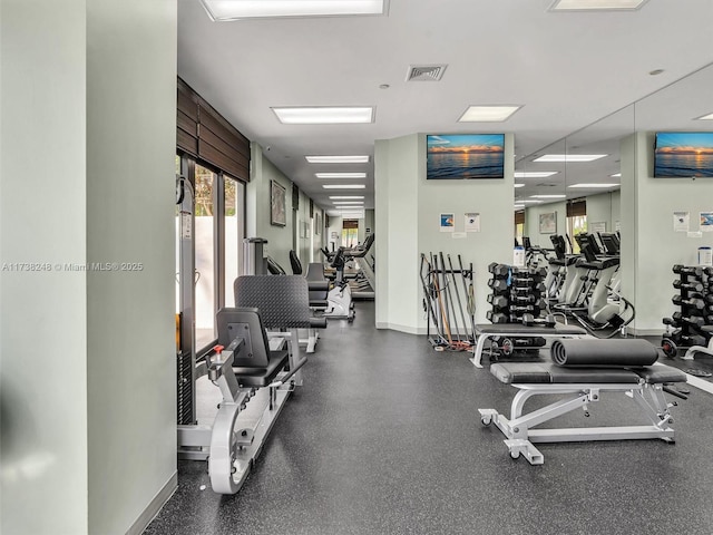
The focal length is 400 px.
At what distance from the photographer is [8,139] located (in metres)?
1.38

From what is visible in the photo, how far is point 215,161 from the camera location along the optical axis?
4.65m

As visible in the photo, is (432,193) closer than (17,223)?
No

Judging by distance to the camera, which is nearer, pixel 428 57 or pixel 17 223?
pixel 17 223

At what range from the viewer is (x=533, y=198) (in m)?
6.60

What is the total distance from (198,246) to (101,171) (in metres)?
3.81

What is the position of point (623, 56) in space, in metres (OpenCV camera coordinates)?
(2.19, -1.73, 3.29)

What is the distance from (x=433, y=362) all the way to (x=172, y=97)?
11.5 ft

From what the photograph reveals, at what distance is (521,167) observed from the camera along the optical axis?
6738 mm

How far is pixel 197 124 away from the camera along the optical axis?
13.7ft

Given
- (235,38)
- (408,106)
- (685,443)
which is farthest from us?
(408,106)

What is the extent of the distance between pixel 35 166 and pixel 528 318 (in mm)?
4347

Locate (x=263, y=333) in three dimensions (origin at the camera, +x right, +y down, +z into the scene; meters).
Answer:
(-0.50, 0.36, 2.15)

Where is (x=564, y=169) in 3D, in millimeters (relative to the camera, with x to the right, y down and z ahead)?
(3043, -1428, 5871)

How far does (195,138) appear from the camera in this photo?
416 centimetres

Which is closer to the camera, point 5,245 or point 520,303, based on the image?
point 5,245

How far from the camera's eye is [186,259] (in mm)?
2250

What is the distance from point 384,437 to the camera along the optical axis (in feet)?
8.55

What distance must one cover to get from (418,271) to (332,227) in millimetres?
14413

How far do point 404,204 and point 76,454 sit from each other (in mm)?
5016

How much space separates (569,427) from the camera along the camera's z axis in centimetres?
277

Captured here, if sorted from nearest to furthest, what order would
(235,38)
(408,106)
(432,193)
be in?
(235,38) < (408,106) < (432,193)

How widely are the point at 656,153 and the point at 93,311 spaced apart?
187 inches
